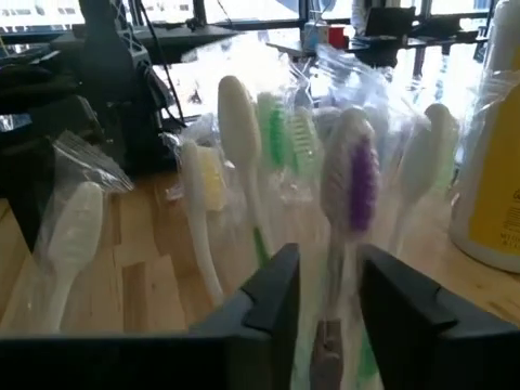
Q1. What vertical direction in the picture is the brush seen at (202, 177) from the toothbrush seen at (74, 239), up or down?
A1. Up.

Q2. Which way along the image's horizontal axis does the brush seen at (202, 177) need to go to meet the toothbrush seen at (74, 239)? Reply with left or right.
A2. Left.

